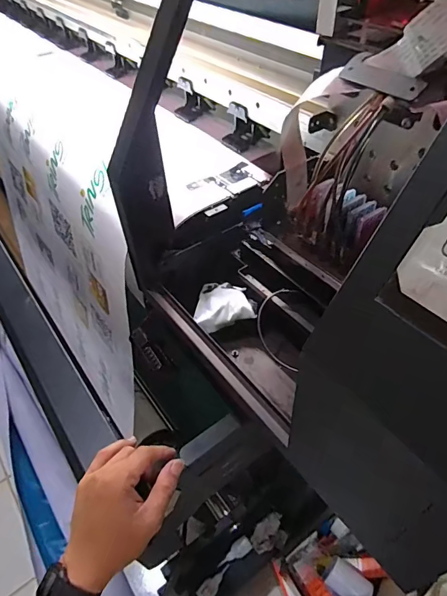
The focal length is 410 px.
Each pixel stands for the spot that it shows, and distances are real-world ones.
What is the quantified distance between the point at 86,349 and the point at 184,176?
53.8 cm

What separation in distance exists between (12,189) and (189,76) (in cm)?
63.1

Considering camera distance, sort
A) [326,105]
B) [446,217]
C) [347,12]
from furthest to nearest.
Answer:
[326,105] > [347,12] > [446,217]

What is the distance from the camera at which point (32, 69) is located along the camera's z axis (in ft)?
3.012

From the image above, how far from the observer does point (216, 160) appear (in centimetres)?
61.2

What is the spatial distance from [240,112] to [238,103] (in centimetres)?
1.1

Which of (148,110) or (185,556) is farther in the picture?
(185,556)

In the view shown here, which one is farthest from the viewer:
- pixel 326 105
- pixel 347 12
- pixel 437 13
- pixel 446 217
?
pixel 326 105

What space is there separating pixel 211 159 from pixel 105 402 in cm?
57.6

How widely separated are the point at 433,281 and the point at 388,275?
0.022 m

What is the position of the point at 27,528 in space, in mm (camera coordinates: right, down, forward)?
(-549, 643, 1118)

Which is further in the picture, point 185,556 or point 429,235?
point 185,556

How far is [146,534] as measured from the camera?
1.255ft

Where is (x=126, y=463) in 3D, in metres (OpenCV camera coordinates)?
(-0.096, 0.163, 0.396)

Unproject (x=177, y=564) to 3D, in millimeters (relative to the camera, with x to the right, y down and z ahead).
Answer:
(-98, 564, 847)

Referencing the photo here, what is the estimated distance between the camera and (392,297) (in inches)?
8.25

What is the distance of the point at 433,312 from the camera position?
0.196 meters

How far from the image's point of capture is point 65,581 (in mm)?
358

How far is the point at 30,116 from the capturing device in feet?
2.636

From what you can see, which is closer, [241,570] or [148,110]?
[148,110]

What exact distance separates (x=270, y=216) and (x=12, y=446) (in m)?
1.167

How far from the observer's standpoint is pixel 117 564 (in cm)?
37.4

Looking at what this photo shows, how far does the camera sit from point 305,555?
903mm
